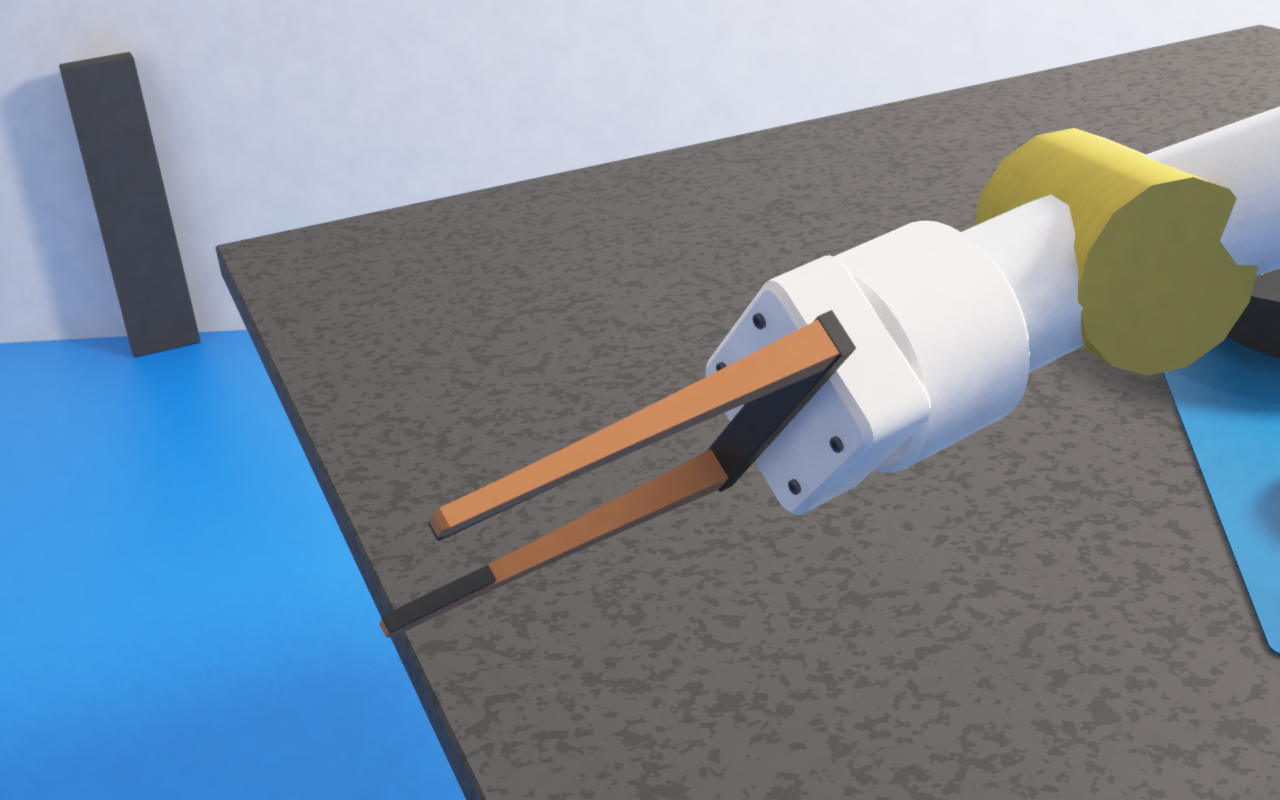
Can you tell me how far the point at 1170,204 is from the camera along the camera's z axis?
0.527 metres

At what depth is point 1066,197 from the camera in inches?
21.49

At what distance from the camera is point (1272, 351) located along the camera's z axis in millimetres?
952

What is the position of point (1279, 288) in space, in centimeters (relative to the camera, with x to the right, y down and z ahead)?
(39.5, -6.9, 103.6)

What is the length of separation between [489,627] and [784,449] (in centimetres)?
30.7

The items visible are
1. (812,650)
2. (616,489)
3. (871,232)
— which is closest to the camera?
(812,650)

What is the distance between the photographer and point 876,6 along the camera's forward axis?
3.336 metres

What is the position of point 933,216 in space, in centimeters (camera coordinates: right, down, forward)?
(21.9, -13.7, 125.3)

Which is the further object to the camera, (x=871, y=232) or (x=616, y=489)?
(x=871, y=232)

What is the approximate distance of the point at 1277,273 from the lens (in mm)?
1059

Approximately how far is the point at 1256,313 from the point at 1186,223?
43.7 cm

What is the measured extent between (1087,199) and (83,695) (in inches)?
87.28

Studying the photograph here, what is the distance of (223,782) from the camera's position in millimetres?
2231

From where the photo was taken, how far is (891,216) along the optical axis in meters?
1.264

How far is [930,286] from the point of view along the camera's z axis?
49.8 centimetres

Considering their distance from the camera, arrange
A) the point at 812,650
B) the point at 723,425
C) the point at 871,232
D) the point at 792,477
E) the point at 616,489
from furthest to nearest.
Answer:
the point at 871,232 > the point at 723,425 > the point at 616,489 > the point at 812,650 > the point at 792,477

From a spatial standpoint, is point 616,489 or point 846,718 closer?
point 846,718

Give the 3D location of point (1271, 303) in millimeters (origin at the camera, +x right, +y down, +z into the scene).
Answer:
(345, -53, 918)

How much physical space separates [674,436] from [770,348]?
1.643ft

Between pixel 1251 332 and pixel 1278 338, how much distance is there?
0.019 metres

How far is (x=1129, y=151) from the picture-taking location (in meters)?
0.558

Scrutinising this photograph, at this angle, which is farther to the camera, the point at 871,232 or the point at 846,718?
the point at 871,232

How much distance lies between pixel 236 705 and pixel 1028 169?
202.7 centimetres
